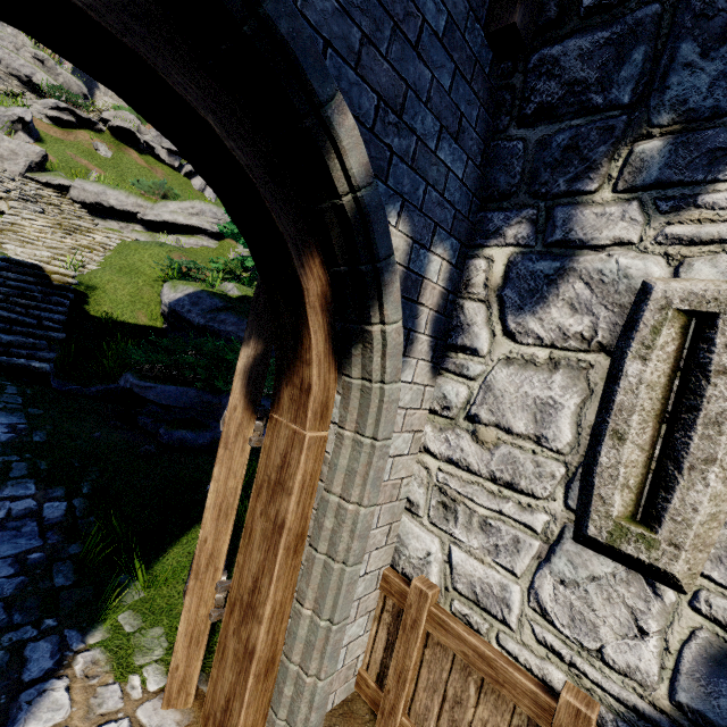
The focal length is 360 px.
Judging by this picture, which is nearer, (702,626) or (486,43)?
(702,626)

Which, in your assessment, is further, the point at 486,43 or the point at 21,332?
the point at 21,332

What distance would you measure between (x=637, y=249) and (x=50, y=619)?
197 inches

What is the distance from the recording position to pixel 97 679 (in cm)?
257

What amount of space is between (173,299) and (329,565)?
35.4 feet

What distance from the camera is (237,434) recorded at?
2377mm

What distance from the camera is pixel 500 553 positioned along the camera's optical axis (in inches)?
94.0

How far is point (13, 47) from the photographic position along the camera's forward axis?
24.2 metres

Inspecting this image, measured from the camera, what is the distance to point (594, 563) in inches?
80.5

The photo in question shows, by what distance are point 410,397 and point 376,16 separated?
7.08 feet

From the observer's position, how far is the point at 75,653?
2.72 m

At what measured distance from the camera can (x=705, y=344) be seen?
1823 mm

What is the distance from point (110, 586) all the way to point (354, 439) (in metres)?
2.83

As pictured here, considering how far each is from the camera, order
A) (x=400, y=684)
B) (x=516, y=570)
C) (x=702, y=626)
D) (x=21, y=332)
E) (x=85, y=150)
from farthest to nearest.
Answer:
1. (x=85, y=150)
2. (x=21, y=332)
3. (x=400, y=684)
4. (x=516, y=570)
5. (x=702, y=626)

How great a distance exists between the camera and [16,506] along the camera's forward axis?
13.1 ft

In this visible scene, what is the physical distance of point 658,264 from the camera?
2021 mm

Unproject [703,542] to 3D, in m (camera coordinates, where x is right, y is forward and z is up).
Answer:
(1.64, 1.75, -0.86)

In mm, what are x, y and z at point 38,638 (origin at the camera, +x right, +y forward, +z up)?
(-2473, 2762, -2093)

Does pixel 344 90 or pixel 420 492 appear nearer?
pixel 344 90

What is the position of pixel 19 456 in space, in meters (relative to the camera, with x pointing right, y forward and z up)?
(-4.46, 4.72, -1.20)

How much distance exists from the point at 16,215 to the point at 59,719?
58.0 feet

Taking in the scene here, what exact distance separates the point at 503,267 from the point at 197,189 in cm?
3159

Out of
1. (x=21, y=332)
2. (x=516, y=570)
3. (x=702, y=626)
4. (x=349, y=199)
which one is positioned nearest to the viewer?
(x=349, y=199)
